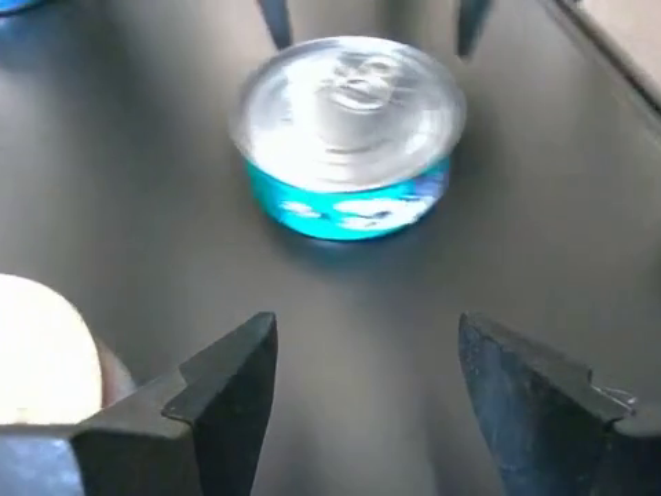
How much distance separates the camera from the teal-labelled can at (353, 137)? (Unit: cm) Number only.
15.4

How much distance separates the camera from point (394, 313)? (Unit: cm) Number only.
15.7

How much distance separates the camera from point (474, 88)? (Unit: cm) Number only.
21.9

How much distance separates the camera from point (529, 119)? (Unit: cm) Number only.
20.6

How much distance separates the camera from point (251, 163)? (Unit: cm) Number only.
15.9

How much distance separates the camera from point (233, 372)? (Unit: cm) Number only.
7.2

